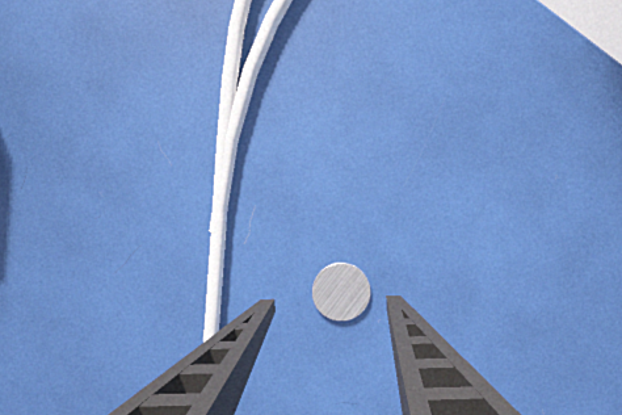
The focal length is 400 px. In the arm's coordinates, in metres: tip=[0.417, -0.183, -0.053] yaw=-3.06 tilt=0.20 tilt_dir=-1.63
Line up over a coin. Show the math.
Coin: pixel (341, 292)
Spot straight below the gripper: (334, 284)
Offset right in the image ~ 0.004 m
Offset up in the image ~ -0.003 m
Image right, in the arm's axes = (cos(yaw), sin(yaw)) = (cos(-3.06), sin(-3.06)) = (-0.997, -0.082)
Image up, in the arm's axes = (-sin(yaw), cos(yaw)) = (0.082, -0.997)
Move = offset right * image right + offset up * image up = 0.004 * (-0.997, -0.082) + (-0.003) * (0.082, -0.997) = (-0.004, 0.003) m
Goal = tip + move = (0.417, -0.183) + (-0.004, 0.003) = (0.413, -0.180) m
Distance to move = sqrt((-0.004)**2 + 0.003**2) = 0.005 m
Lined up before moving (within 0.02 m)? 0.005 < 0.02, so yes
